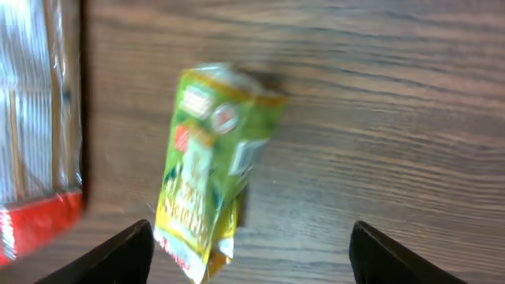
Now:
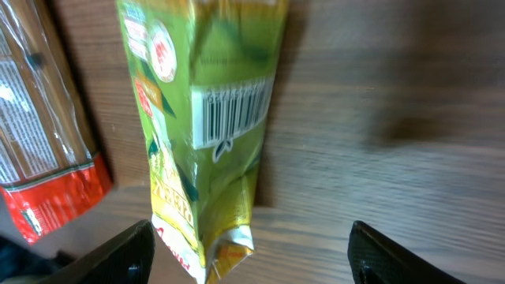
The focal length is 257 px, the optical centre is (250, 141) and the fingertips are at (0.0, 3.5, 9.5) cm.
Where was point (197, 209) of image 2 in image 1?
[216, 218]
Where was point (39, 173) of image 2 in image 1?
[33, 195]
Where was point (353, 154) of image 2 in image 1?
[307, 187]
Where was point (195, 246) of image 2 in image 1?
[197, 250]
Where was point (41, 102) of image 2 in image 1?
[58, 131]
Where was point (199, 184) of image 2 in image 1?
[225, 198]
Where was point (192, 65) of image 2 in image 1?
[243, 127]
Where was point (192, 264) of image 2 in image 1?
[192, 264]
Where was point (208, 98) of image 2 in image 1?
[245, 145]
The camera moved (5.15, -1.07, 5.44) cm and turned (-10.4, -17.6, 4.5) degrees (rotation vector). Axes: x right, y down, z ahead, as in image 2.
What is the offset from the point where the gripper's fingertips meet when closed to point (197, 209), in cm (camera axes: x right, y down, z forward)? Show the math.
Same point in image 1: (216, 218)
Lens distortion: small
With the camera's turn undone = (216, 218) rotated by (10.4, 17.6, -4.5) degrees = (300, 169)
Disparity in x = 300 − 197 = 103 px
Pixels from centre = 300 − 250 = 50 px
Depth = (focal length × move right − pixels from centre × move ahead) ÷ disparity = (257 × 5.15 − 50 × 5.44) ÷ 103 = (1323.55 − 272) ÷ 103 = 1051.55 ÷ 103 = 10.2 cm
Right of the camera = (x − centre x) × depth ÷ focal length = (197 − 250) × 10.2 ÷ 257 = -2.1 cm
Down from the camera = (y − centre y) × depth ÷ focal length = (209 − 141) × 10.2 ÷ 257 = 2.7 cm
Offset = (right, down, depth) − fingertips = (-2.1, 2.7, 10.2) − (0.0, 3.5, 9.5) = (-2.1, -0.8, 0.7) cm
Between the fingers? maybe
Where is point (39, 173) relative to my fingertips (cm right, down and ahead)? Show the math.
Same point in image 1: (33, 195)
Lens distortion: small
With the camera's turn undone = (33, 195) rotated by (10.4, 17.6, -4.5) degrees = (148, 153)
Disparity in x = 148 − 39 = 109 px
Pixels from centre = 148 − 250 = -102 px
Depth = (focal length × move right − pixels from centre × move ahead) ÷ disparity = (257 × 5.15 − (-102) × 5.44) ÷ 109 = (1323.55 − (-554.88)) ÷ 109 = 1878.43 ÷ 109 = 17.2 cm
Right of the camera ≈ -14.3 cm
Down from the camera ≈ 2.2 cm
Offset = (right, down, depth) − fingertips = (-14.3, 2.2, 17.2) − (0.0, 3.5, 9.5) = (-14.3, -1.3, 7.7) cm
Between the fingers? no
